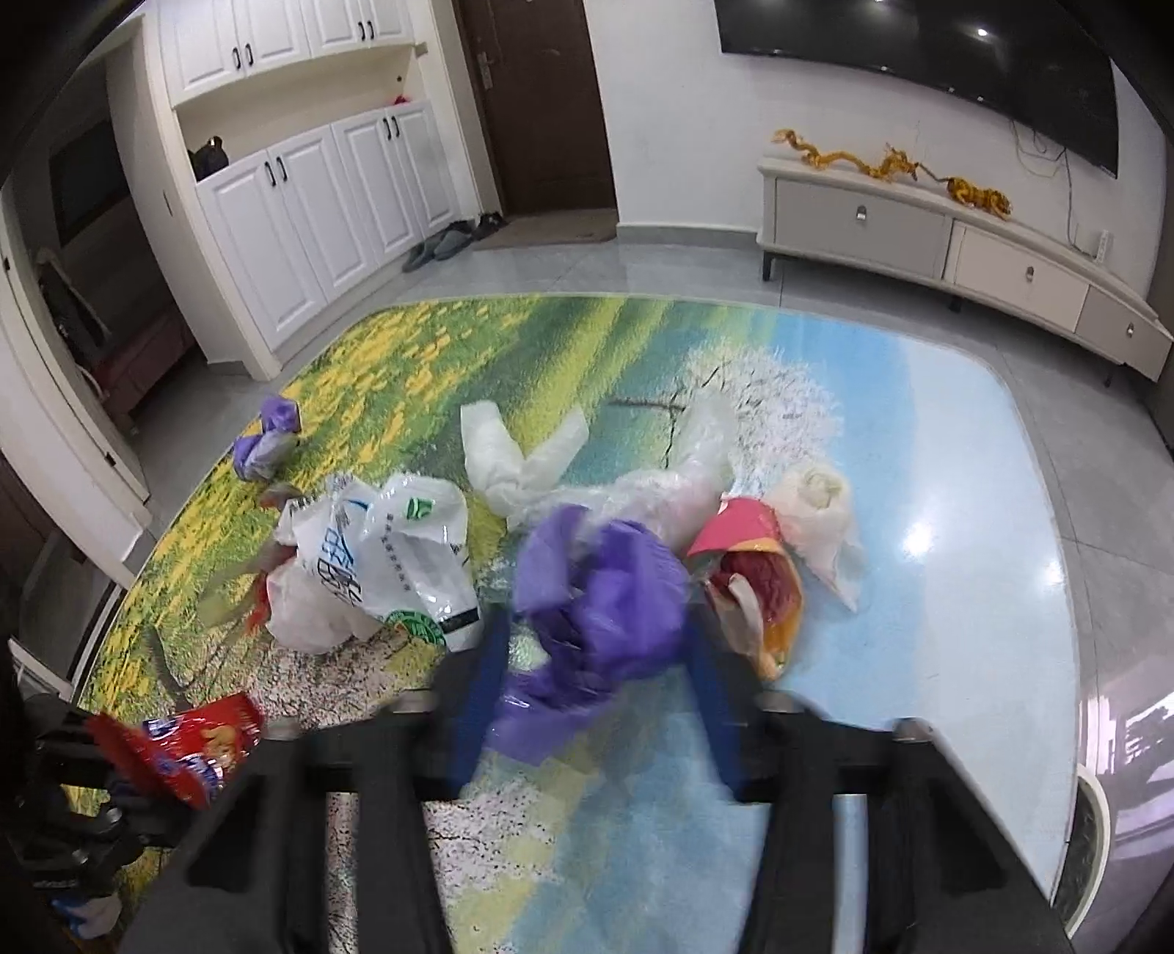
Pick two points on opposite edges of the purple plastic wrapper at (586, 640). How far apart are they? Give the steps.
Physical span ≈ 3.5 cm
Opposite edges: (536, 632), (680, 655)
Span in the image = sqrt((680 - 536)^2 + (655 - 632)^2) = 146 px
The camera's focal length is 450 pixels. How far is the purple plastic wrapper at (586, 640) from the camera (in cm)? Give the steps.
Depth = focal length * physical span / span in the image = 450 * 3.5 / 146 = 10.8 cm
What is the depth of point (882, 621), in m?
0.14
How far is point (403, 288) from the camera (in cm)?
182.5
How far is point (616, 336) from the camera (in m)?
0.28
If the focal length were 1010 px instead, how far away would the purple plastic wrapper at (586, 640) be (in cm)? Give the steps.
Depth = focal length * physical span / span in the image = 1010 * 3.5 / 146 = 24.2 cm
